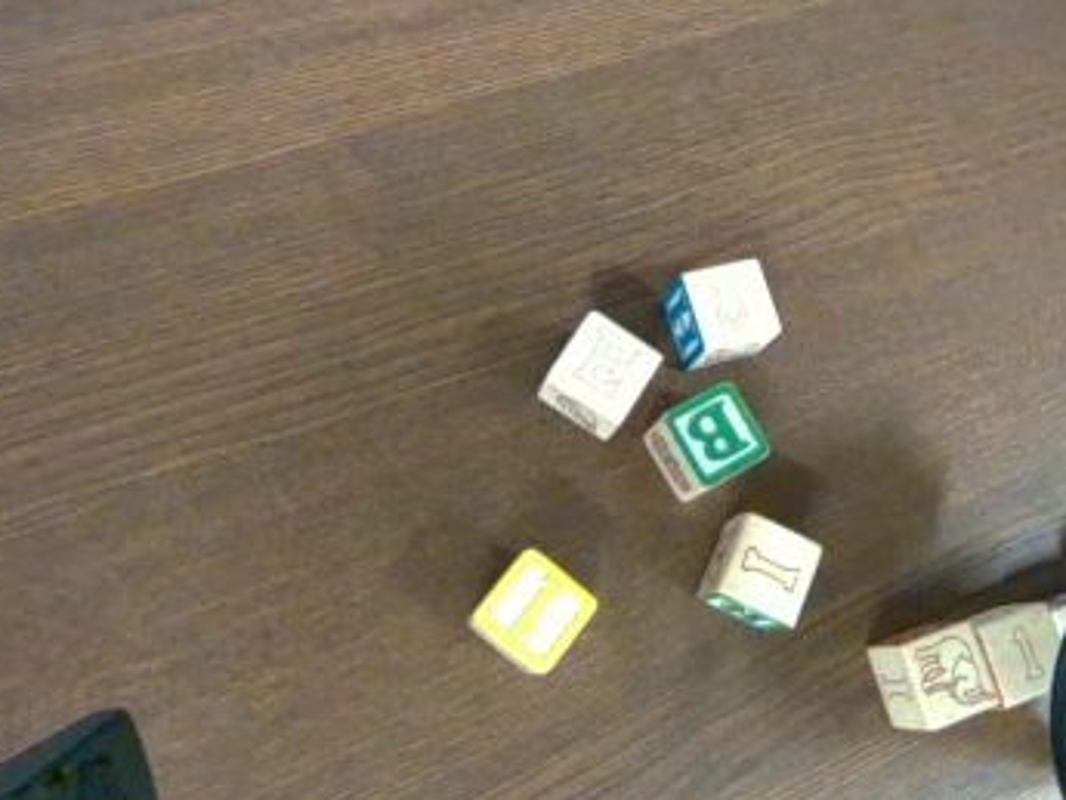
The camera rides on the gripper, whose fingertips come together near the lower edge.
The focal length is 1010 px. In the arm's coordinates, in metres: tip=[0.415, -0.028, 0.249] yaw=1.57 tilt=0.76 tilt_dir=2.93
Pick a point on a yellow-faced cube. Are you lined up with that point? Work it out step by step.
Yellow-faced cube: at (533, 616)
Where the gripper would land, going straight down: (490, 717)
Gap right in the picture ≈ 0.010 m
Gap up in the picture ≈ 0.031 m
Picture right, in the arm's axes = (cos(yaw), sin(yaw)) = (cos(1.57), sin(1.57)) = (0.001, 1.000)
Picture up, in the arm's axes = (-sin(yaw), cos(yaw)) = (-1.000, 0.001)
Move = gap right × picture right + gap up × picture up = 0.010 × (0.001, 1.000) + 0.031 × (-1.000, 0.001) = (-0.031, 0.010) m
Target = tip + move = (0.415, -0.028) + (-0.031, 0.010) = (0.384, -0.018) m
Length of the move = √((-0.031)² + 0.010²) = 0.033 m
Lined up (within 0.02 m)? 0.033 ≥ 0.02, so no
